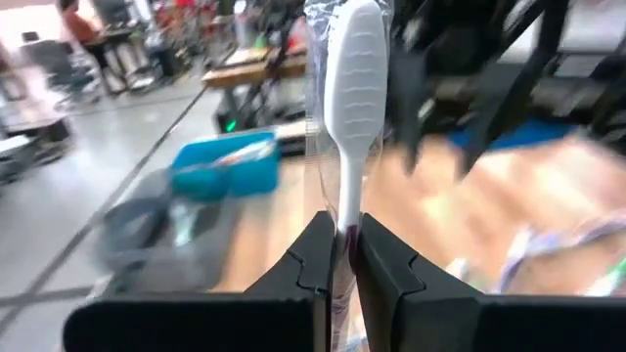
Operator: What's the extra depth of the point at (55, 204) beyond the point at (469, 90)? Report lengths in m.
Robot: The front-to-back separation from the point at (469, 90) back to the point at (55, 204) is 2.33 m.
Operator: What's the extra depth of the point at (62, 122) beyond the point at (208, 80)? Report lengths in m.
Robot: The front-to-back separation from the point at (208, 80) back to the point at (62, 122) is 2.12 m.
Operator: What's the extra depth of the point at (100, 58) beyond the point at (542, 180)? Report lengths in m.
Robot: The front-to-back separation from the point at (542, 180) back to the point at (100, 58) is 4.16 m.
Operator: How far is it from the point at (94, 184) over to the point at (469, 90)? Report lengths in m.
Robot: Going straight from the point at (94, 184) to the point at (469, 90) covers 3.31 m.
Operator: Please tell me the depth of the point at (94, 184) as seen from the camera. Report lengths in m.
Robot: Along the camera's viewing axis, the point at (94, 184) is 2.79 m out.
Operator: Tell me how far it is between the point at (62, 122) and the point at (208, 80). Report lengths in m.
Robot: The point at (62, 122) and the point at (208, 80) are 3.27 m apart.
